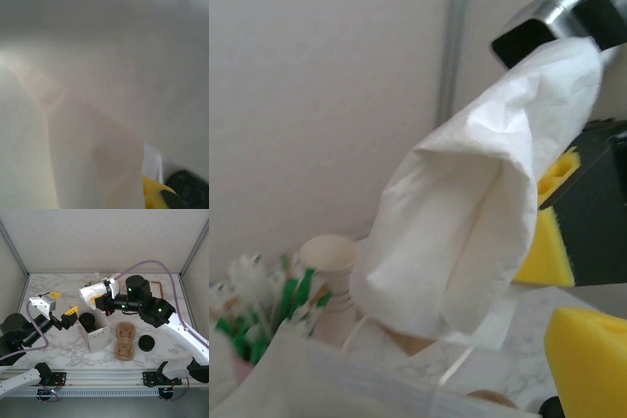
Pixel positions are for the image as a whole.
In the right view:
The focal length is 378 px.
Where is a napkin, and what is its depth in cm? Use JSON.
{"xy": [483, 198], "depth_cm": 12.8}
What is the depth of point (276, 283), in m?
0.454
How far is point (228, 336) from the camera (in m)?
0.386
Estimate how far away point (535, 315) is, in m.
0.716
